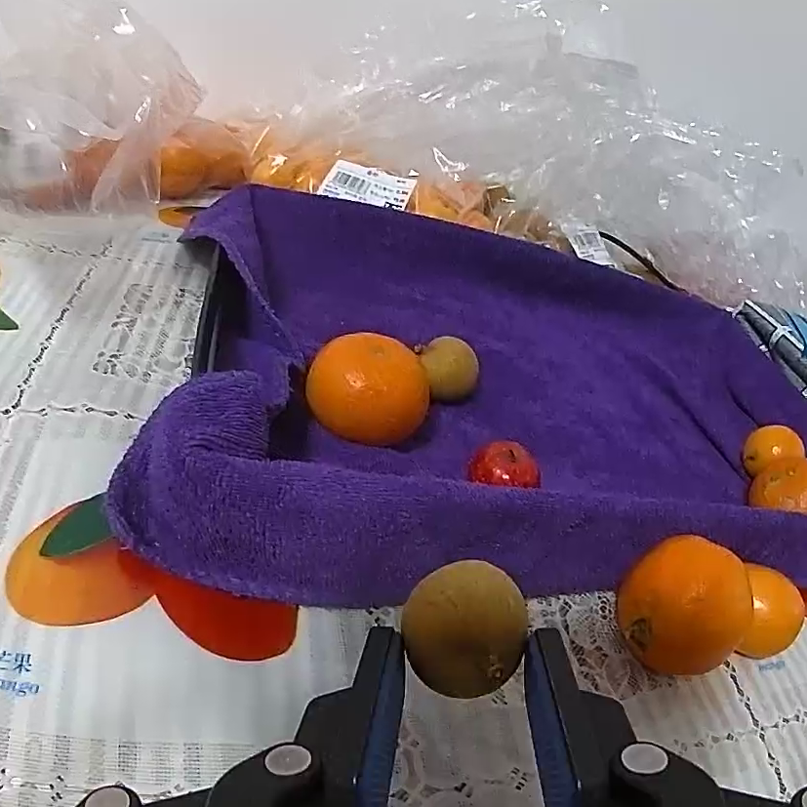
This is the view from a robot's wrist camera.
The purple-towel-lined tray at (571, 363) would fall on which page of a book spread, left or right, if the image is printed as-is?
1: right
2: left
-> 1: right
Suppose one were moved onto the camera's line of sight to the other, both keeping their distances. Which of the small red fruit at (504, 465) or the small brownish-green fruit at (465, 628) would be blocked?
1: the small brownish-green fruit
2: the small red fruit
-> 2: the small red fruit
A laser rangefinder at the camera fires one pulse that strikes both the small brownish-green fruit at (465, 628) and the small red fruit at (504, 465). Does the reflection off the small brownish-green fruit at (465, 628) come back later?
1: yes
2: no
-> 2: no
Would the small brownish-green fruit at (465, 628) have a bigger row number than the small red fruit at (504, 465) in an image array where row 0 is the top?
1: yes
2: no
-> 1: yes
